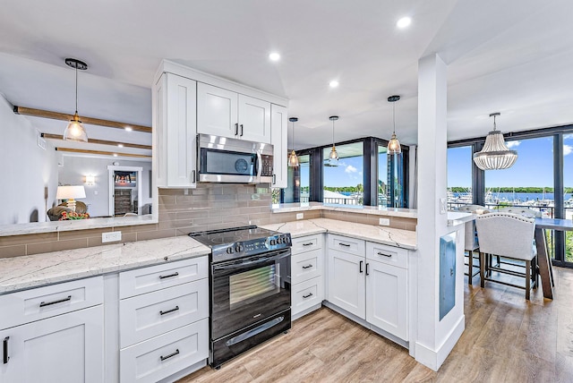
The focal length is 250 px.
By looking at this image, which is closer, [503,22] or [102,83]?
[503,22]

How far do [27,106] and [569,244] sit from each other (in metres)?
8.48

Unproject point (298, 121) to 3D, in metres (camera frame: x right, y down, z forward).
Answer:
(0.20, -1.14, 3.97)

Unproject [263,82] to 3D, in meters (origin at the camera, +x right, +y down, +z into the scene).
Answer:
(-0.23, -1.11, 2.50)

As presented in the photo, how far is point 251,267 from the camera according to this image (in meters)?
2.08

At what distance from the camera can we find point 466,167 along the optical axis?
5.27 metres

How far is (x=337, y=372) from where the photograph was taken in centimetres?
188

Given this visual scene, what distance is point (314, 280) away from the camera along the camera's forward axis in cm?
269

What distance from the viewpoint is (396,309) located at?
212cm

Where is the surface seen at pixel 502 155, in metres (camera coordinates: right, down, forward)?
(3.08, -0.52, 3.50)

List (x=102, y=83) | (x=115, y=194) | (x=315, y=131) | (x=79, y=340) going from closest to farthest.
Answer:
(x=79, y=340) → (x=102, y=83) → (x=315, y=131) → (x=115, y=194)

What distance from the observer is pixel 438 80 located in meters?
1.94

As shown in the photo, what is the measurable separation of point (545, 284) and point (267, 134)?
3902 millimetres

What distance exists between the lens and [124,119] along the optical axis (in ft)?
12.6

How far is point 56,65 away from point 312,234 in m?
2.80

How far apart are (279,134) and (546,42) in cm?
230

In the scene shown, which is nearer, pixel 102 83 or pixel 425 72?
pixel 425 72

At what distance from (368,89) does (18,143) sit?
4.76m

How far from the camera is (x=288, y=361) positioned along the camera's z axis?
1994mm

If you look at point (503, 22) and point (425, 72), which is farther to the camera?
point (425, 72)

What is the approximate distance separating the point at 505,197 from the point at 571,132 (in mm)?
1404

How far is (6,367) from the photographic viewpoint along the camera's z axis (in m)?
1.24

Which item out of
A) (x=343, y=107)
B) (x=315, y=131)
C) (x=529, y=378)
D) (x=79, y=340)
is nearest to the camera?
(x=79, y=340)
